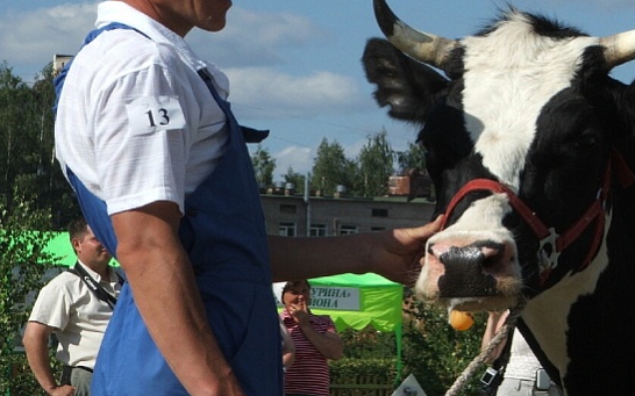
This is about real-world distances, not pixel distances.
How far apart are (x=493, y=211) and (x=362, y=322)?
13.5 m

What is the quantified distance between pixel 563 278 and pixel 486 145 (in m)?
0.55

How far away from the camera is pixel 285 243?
3.22 meters

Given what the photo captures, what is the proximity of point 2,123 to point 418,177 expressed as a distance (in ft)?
224

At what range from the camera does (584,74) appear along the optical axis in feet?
14.1

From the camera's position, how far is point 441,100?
4.38 m

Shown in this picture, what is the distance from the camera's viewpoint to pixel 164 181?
2422 millimetres

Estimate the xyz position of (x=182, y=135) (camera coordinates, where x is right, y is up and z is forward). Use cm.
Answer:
(-27, 12, 249)

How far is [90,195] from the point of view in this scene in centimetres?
263

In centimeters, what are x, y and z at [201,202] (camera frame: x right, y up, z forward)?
(-24, -1, 258)

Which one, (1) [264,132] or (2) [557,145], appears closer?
(1) [264,132]

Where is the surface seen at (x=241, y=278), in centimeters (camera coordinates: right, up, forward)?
(-16, -17, 260)

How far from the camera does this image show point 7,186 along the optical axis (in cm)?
7183

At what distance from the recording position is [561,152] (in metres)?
4.02

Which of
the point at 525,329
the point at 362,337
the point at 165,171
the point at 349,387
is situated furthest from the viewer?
the point at 362,337

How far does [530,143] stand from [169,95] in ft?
5.78

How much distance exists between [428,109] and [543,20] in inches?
21.3

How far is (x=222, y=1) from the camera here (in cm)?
279

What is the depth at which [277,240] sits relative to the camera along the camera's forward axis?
3.25 meters

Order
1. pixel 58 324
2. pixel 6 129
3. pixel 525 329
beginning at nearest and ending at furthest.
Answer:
pixel 525 329 < pixel 58 324 < pixel 6 129

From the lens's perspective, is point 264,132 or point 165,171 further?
point 264,132

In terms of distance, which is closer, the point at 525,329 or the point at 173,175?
the point at 173,175

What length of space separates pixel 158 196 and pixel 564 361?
254 centimetres
